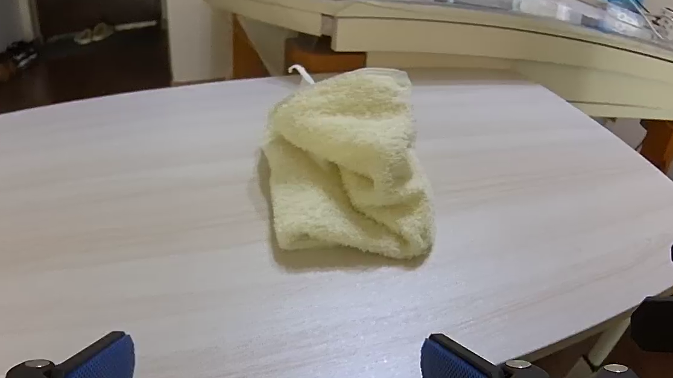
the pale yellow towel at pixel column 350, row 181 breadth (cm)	9.3
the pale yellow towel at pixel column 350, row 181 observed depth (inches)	10.1
